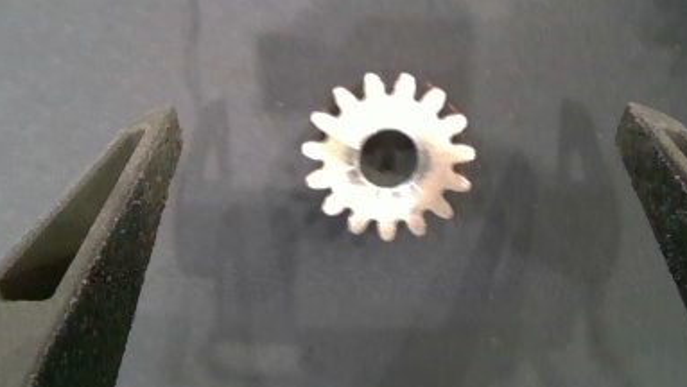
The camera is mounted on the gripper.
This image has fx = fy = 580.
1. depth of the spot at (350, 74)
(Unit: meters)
0.159 metres
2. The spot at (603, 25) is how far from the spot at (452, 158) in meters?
0.056 metres
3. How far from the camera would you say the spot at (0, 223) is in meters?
0.179 metres
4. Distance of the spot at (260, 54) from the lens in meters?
0.159 metres
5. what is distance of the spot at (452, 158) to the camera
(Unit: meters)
0.145 metres
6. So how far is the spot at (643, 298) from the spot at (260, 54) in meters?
0.130 metres
